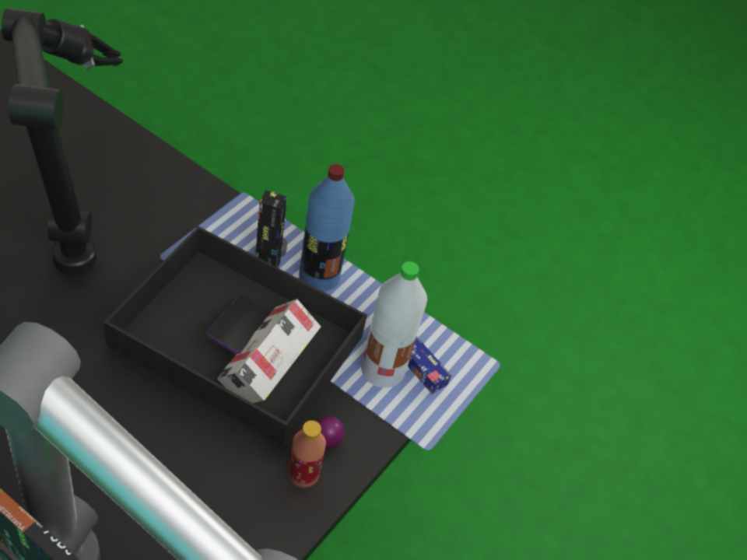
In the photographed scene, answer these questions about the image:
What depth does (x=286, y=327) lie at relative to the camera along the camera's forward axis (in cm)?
178.6

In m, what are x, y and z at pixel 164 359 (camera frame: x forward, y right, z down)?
(1.735, -0.383, 0.146)

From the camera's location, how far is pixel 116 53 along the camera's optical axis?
7.002 feet

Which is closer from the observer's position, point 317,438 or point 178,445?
point 317,438

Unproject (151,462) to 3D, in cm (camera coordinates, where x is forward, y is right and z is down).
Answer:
(112.4, -26.4, 21.7)

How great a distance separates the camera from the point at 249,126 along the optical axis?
3339mm

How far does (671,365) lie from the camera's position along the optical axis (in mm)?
2927

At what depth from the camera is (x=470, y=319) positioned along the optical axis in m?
2.928

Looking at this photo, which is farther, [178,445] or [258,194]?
[258,194]

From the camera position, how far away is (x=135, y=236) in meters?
1.998

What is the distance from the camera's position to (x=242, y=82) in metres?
3.486

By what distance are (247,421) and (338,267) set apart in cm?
38.3

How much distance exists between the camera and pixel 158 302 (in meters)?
1.891

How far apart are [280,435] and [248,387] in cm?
10.4

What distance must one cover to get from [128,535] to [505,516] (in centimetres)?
122.0

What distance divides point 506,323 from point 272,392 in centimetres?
129.5
